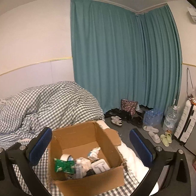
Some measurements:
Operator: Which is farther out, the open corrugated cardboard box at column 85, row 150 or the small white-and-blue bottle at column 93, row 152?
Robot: The open corrugated cardboard box
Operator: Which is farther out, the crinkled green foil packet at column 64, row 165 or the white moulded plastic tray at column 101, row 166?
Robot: The white moulded plastic tray
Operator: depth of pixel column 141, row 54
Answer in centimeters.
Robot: Approx. 176.0 cm
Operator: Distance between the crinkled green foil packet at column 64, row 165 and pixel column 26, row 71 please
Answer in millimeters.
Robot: Approx. 1385 mm
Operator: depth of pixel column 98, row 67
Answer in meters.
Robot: Approx. 1.512 m
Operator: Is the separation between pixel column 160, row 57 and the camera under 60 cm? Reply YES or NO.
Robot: NO
